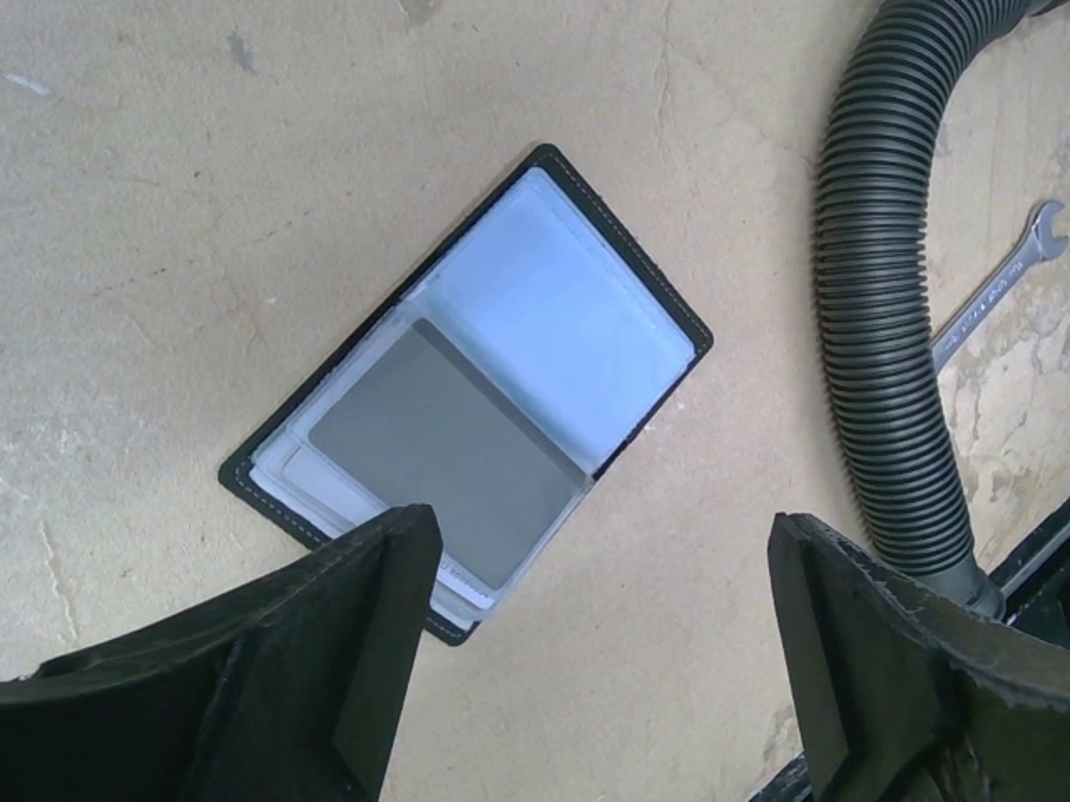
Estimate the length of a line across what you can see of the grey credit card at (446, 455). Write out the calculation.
Real size ≈ 8.4 cm
Opposite edges: (364, 376), (536, 542)
Size in pixels = √((536 − 364)² + (542 − 376)²) = 239 px
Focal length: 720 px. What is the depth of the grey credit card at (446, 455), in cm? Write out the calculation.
Depth = focal length × real size / size in pixels = 720 × 8.4 / 239 = 25.3 cm
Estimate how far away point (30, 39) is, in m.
0.19
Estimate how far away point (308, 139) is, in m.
0.23
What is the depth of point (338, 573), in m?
0.10
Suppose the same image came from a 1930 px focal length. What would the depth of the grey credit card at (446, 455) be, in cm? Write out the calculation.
Depth = focal length × real size / size in pixels = 1930 × 8.4 / 239 = 67.8 cm
